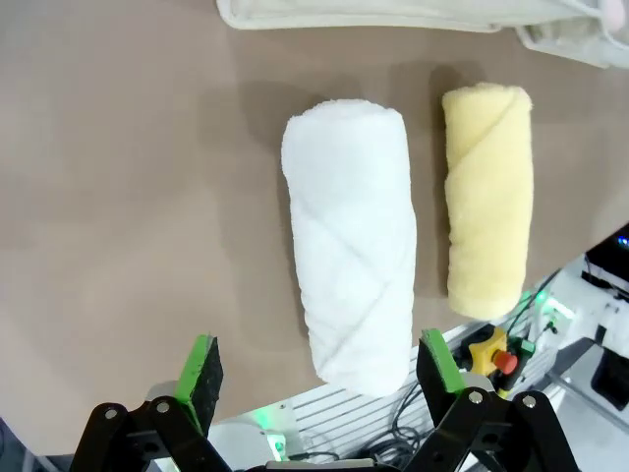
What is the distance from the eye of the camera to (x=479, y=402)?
9.2 cm

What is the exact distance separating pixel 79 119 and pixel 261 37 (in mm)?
139

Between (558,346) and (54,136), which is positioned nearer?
(54,136)

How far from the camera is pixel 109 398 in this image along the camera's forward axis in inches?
10.10

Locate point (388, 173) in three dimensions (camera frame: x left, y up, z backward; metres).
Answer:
(-0.045, 0.041, -0.209)

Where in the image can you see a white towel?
(354, 247)

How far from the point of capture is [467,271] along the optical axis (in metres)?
0.306

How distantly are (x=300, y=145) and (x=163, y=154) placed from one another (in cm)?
9.5

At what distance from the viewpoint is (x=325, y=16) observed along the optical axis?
0.713 feet

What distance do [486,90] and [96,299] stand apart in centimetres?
34.4

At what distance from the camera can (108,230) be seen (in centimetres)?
22.3

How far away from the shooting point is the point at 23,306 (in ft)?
0.681

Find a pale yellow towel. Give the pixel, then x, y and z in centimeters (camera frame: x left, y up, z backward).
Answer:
(488, 196), at (-14.5, 3.8, -27.1)

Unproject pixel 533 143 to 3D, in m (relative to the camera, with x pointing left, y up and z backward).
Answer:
(-0.258, 0.116, -0.355)

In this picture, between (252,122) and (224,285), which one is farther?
(224,285)

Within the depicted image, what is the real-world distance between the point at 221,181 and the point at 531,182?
0.855 feet

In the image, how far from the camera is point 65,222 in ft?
0.683

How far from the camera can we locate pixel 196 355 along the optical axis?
121mm

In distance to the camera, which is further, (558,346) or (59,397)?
(558,346)
